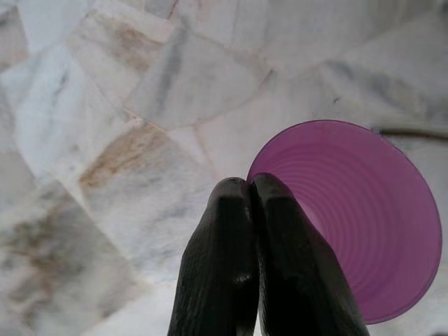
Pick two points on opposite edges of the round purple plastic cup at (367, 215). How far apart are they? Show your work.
Actual size ≈ 7.6 cm
Opposite edges: (293, 126), (427, 288)
Size in pixels = √((427 - 293)² + (288 - 126)²) = 210 px
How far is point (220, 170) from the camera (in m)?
0.76
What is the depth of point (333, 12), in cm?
83.6
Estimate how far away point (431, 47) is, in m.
0.81
